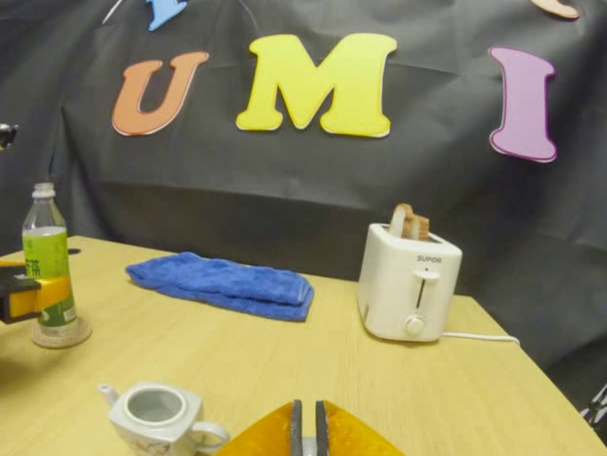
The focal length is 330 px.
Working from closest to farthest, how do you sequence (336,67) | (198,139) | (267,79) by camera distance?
(336,67) < (267,79) < (198,139)

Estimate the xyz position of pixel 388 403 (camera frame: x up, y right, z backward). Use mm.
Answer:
(-213, 92, -285)

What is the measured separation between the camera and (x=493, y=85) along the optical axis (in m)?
0.523

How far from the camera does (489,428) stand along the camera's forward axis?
224 millimetres

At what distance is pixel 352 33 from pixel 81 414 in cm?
89.6

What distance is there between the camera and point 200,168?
2.437 feet

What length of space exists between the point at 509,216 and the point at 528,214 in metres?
0.046

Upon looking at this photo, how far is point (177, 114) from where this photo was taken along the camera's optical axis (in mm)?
752

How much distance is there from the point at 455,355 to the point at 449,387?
0.315ft

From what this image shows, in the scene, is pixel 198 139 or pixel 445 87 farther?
pixel 198 139

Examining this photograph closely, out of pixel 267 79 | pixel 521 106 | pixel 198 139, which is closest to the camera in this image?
pixel 521 106

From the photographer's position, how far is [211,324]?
0.442 meters

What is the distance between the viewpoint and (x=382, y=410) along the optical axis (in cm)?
27.2

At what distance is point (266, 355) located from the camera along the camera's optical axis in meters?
0.376

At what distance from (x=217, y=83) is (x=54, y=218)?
58.8 cm

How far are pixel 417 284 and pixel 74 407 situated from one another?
461 millimetres

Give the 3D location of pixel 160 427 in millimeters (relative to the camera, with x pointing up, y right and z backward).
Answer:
(-148, -100, -157)

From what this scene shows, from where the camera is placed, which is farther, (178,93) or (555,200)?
(178,93)

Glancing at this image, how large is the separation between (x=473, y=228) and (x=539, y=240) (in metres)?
0.162

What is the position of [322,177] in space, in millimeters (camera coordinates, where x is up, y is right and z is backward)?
(125, 40, -675)

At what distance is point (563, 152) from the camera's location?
19.18 inches

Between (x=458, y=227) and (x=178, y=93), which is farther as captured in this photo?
(x=178, y=93)

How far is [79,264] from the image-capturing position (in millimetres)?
613
